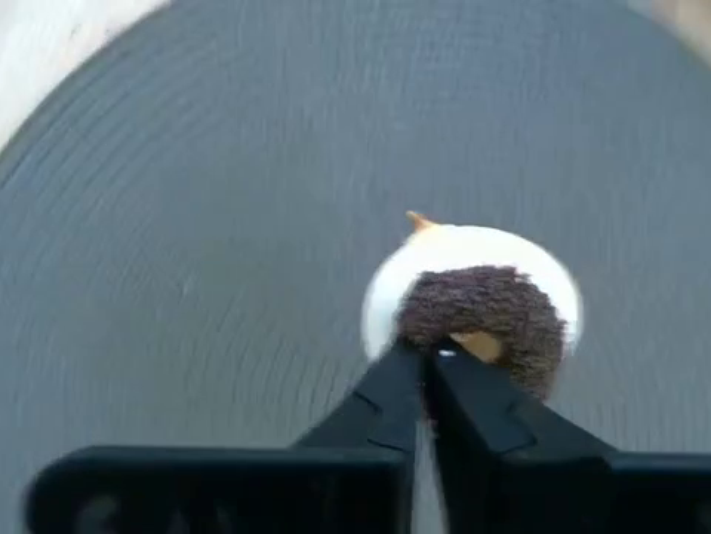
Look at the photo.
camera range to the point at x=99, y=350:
0.165 m.
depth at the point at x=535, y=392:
0.106 m.
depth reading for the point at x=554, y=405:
0.187 m.
